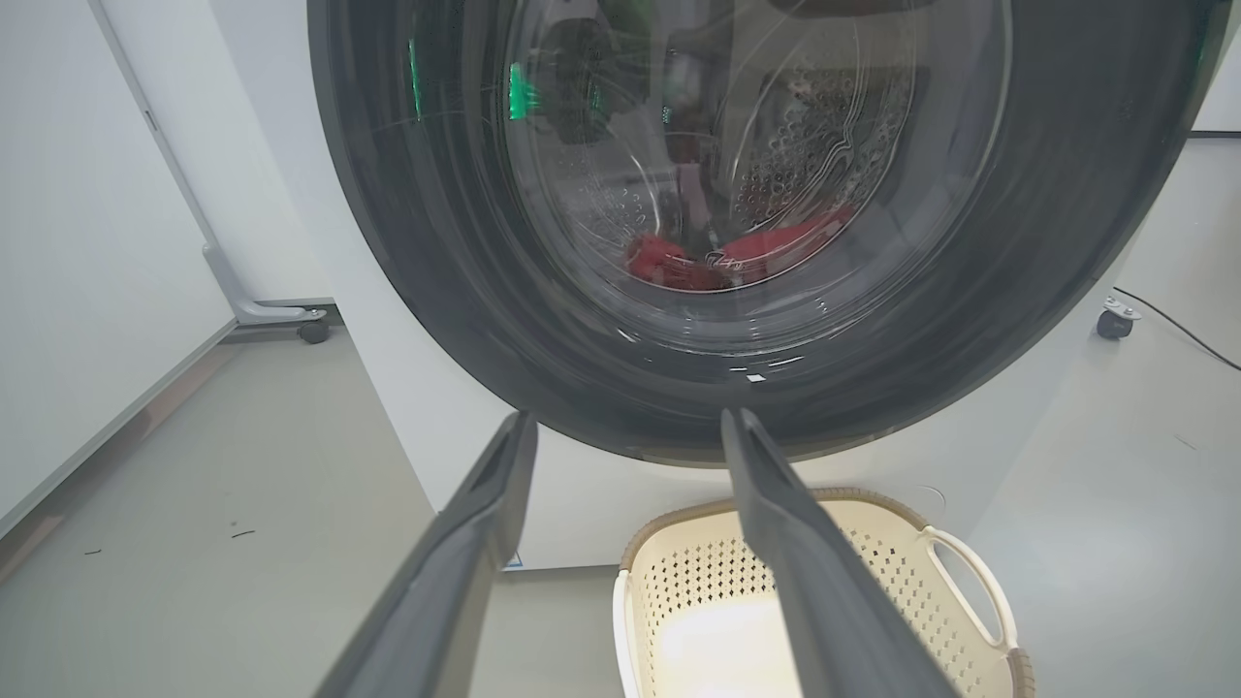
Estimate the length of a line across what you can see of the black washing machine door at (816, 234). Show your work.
Physical size ≈ 42.0 cm
Edge pixels: (363, 234), (1131, 234)
Size in pixels = 1131 - 363 = 768 px
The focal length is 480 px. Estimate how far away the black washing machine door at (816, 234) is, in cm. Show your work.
Depth = focal length × physical size / size in pixels = 480 × 42.0 / 768 = 26.2 cm
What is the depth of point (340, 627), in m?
0.478
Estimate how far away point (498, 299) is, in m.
0.301
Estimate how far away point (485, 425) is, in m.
0.387
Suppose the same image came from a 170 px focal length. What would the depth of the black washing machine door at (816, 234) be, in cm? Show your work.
Depth = focal length × physical size / size in pixels = 170 × 42.0 / 768 = 9.3 cm
